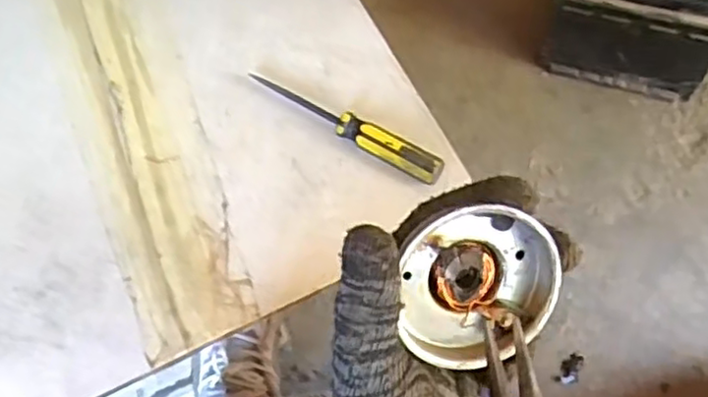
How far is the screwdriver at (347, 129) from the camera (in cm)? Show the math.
Edges: (249, 72), (440, 175)
Actual span across the line of sight: about 15.8 cm
Span in pixels = sqrt((440 - 249)^2 + (175 - 72)^2) = 217 px
Focal length: about 680 px
Distance from the camera = focal length * actual span / span in pixels = 680 * 15.8 / 217 = 49.5 cm
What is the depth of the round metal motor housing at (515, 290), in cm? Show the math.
Edges: (480, 204), (480, 368)
Actual span across the line of sight: about 7.1 cm
Span in pixels = 368 - 204 = 164 px
Distance from the camera = focal length * actual span / span in pixels = 680 * 7.1 / 164 = 29.4 cm
